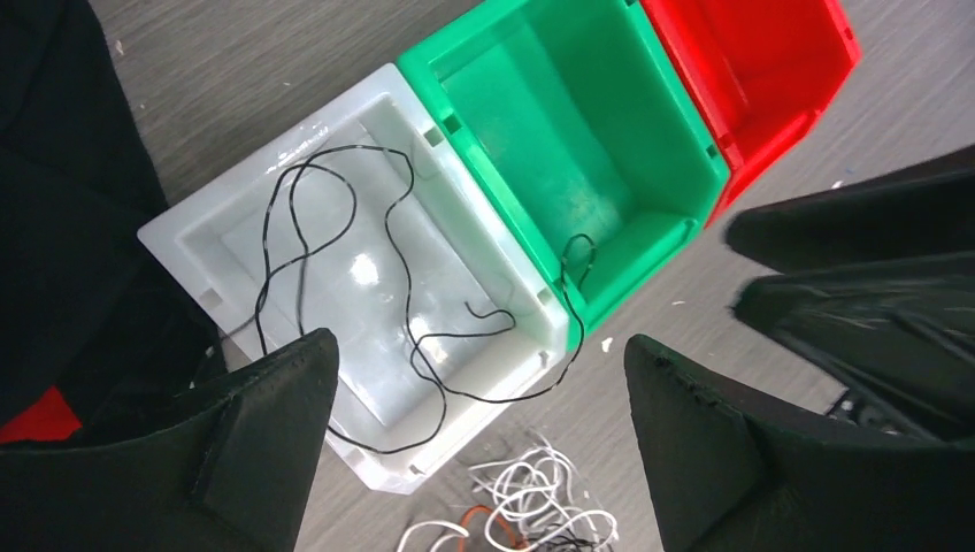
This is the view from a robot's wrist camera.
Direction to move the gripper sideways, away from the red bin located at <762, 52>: left.
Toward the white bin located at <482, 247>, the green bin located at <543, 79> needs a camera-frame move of 37 mm left, 108 mm down and 61 mm back.
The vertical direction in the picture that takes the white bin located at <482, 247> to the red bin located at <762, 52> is up.
